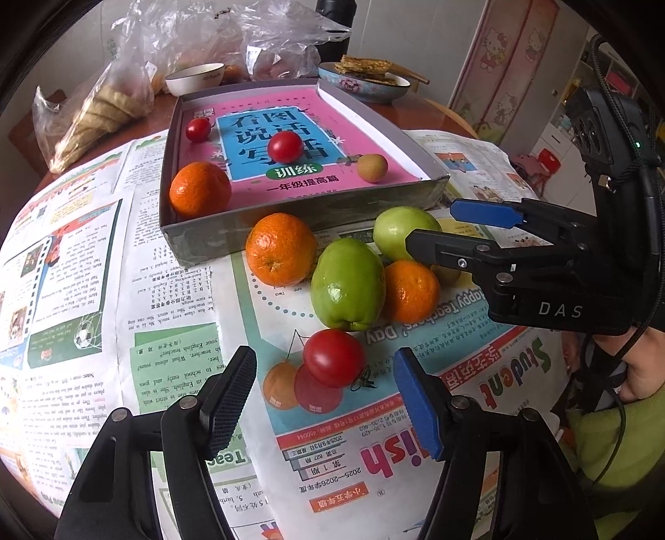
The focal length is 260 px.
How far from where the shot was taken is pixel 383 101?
376 mm

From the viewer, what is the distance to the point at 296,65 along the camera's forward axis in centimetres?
34.5

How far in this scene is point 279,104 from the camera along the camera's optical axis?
29.8 cm

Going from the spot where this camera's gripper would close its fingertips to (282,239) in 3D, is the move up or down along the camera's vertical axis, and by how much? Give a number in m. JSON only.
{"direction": "up", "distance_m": 0.058}

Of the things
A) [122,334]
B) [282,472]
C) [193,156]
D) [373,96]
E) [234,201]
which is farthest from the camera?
[373,96]

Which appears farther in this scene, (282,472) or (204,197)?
(204,197)

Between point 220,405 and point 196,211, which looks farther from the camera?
point 196,211

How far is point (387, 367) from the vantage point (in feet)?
0.459

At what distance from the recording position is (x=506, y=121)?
1.435m

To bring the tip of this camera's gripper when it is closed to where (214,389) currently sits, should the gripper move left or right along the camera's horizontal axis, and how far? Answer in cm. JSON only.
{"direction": "left", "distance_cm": 3.9}

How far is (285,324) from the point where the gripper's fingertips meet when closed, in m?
0.031

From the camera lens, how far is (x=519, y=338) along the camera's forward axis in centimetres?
16.1

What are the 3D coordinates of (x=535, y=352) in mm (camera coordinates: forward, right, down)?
(154, 172, 57)

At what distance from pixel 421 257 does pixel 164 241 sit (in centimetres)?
18.0

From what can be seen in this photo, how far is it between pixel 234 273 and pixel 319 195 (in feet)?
0.241

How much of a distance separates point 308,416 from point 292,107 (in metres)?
0.366

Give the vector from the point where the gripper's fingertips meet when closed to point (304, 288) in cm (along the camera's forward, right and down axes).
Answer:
(3.0, -1.4, -3.2)

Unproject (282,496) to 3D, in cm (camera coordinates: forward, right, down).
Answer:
(9.4, -2.2, 10.5)

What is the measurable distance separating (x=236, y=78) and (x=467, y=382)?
60.7cm

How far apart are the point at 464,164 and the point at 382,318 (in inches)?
11.30

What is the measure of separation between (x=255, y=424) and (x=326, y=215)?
0.137 meters

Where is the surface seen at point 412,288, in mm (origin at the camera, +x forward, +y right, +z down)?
(137, 47, 2)

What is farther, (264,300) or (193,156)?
(193,156)

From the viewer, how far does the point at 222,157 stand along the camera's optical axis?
0.692 ft

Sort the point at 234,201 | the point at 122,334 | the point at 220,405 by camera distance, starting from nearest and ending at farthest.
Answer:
1. the point at 220,405
2. the point at 122,334
3. the point at 234,201

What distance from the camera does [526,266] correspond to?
0.090 m

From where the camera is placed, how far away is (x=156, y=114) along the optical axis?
299 mm
